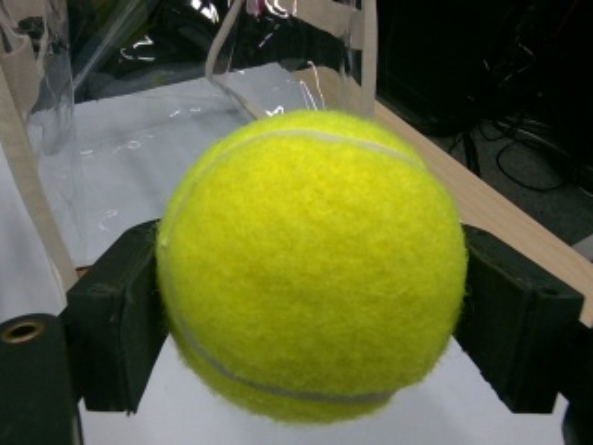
* **lens-to-tennis ball located at (314,266) distance:** 51 millimeters
* **estimated depth of the spot at (354,425):** 253 millimeters
* **camera range to the spot at (176,80):** 458 millimeters
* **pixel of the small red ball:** Small red ball not found
